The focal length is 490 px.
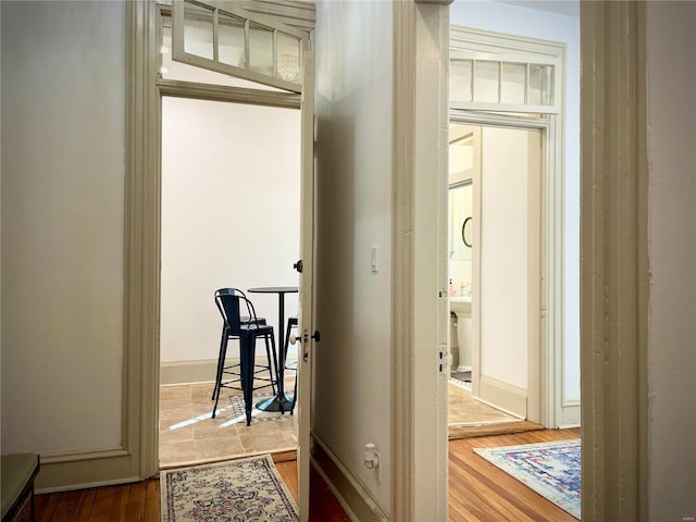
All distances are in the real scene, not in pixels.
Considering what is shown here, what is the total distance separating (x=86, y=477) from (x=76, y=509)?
0.27 metres

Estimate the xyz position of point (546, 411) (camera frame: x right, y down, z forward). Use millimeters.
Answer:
(1418, 1076, 3529)

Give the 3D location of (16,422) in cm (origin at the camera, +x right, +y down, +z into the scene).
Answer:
(-172, 84, 257)

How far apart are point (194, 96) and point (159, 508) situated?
86.9 inches

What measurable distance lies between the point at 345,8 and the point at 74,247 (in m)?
1.92

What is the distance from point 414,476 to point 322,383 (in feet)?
4.04

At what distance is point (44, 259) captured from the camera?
2.62 meters

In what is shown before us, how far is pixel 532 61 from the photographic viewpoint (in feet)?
11.5

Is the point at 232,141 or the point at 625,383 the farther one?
the point at 232,141

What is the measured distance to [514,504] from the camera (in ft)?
7.91

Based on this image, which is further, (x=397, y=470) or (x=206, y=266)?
(x=206, y=266)

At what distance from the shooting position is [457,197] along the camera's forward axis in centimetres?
662

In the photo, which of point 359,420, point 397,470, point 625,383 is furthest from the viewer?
point 359,420

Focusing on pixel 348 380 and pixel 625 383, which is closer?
pixel 625 383

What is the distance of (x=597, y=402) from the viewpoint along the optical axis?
84 centimetres

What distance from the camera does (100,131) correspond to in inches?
106

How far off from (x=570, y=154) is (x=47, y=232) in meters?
3.42

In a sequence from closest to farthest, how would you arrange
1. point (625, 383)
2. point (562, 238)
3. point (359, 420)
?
point (625, 383) → point (359, 420) → point (562, 238)

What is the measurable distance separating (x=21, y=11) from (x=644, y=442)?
3267mm

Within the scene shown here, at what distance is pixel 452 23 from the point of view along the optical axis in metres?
3.37

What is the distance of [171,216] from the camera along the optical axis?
200 inches

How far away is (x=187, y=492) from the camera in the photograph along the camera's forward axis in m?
2.55

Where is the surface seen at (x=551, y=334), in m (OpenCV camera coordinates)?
(1.47, 0.53, 3.55)
